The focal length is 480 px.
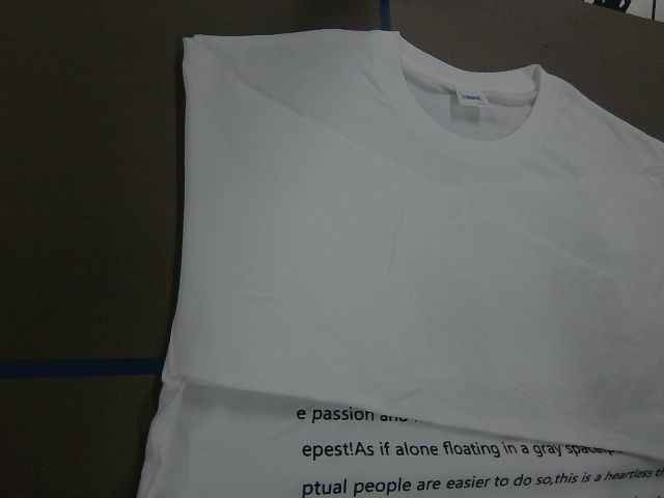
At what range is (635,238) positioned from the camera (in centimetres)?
45.3

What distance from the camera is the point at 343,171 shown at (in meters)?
0.381

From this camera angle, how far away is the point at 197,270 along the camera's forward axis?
32.1 cm

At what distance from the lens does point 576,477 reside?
13.96 inches

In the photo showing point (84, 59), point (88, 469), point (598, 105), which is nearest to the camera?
point (88, 469)

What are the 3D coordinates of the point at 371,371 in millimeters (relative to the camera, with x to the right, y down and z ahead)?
(27, 83, 333)

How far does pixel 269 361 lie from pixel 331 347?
0.044 metres

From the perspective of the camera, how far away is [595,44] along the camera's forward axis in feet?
1.747

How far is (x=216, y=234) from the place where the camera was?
333 mm

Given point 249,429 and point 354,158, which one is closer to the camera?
point 249,429

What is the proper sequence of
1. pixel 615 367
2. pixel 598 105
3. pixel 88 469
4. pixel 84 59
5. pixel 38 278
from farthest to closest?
pixel 598 105 → pixel 615 367 → pixel 84 59 → pixel 38 278 → pixel 88 469

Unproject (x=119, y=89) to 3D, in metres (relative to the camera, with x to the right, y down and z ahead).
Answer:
(-0.153, -0.117, 0.346)

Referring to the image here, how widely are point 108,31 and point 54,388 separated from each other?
257 millimetres

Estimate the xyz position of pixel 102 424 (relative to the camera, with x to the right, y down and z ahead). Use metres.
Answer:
(-0.133, 0.100, 0.277)

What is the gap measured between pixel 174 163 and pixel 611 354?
378 millimetres

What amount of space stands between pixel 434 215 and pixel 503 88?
16.6 centimetres

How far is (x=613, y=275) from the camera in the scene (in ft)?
1.409

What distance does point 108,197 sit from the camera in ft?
1.048

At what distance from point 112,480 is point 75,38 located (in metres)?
0.301

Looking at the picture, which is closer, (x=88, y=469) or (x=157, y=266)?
(x=88, y=469)

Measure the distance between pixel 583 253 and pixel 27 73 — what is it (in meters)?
0.460

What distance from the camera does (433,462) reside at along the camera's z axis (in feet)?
1.071

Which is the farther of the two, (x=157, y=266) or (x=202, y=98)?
(x=202, y=98)
